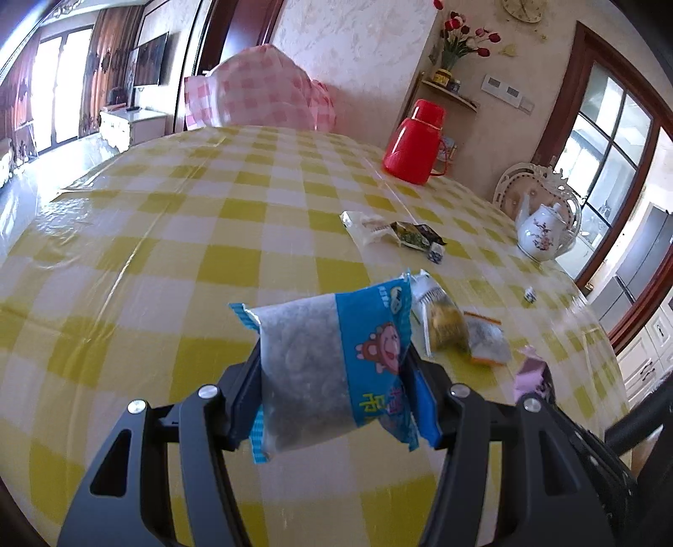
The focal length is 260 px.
Prompt: Guess how far the white wrapper at (x=366, y=223) is from the lens. Report lengths in cm. Just the number.
Response: 33.5

Prompt: Guess how far the silver-and-yellow packet at (x=442, y=320) is from the lens. Report lengths in cm. Just the number.
Response: 22.1

Prompt: Guess how far the red thermos jug at (x=414, y=147) is from the lens. Report lengths in cm. Just the number.
Response: 59.3

Prompt: Guess how far the orange-edged packet at (x=486, y=337) is from the lens. Report lengths in cm. Just the number.
Response: 22.3

Prompt: Guess how far the dark green packet at (x=414, y=236) is from the lens. Report lengths in cm. Just the number.
Response: 34.6

Prompt: Guess how far the surface at (x=492, y=139) is from the lens. Report lengths in cm. Just the number.
Response: 111.6

